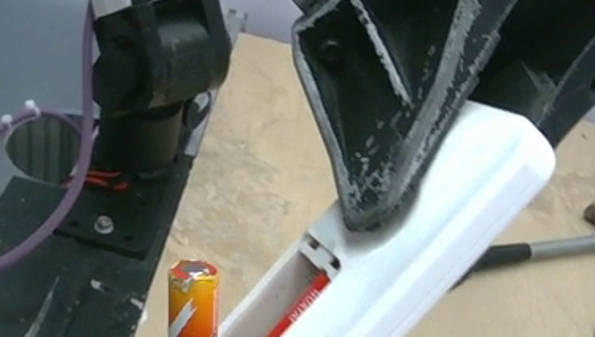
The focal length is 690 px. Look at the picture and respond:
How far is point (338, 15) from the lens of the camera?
0.216 metres

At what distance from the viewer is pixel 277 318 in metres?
0.188

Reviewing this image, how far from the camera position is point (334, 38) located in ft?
0.716

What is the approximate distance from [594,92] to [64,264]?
353 mm

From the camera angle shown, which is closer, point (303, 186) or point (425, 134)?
point (425, 134)

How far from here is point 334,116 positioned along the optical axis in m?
0.200

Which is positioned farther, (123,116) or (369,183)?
(123,116)

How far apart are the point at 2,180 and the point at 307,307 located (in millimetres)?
396

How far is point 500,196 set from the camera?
0.167m

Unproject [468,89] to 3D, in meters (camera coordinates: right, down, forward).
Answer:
(0.041, -0.019, 0.180)

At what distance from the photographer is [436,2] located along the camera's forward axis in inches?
8.16

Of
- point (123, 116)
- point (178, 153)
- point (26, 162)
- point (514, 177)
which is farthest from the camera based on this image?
point (178, 153)

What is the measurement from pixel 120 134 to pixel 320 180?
7.10 inches

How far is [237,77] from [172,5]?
0.236m

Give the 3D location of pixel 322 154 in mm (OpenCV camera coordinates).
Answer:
(19, -11, 624)

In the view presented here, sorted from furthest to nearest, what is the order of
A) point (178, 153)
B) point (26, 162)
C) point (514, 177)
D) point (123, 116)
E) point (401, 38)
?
point (178, 153) > point (26, 162) > point (123, 116) > point (401, 38) > point (514, 177)

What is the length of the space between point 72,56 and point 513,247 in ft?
1.395

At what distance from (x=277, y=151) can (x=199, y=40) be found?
6.75 inches

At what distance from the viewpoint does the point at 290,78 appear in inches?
28.03

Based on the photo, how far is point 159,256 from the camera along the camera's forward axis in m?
0.483

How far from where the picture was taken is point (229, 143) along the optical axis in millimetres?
602

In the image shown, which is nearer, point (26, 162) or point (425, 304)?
point (425, 304)

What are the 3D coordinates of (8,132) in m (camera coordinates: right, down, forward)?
(-0.233, -0.030, 0.538)
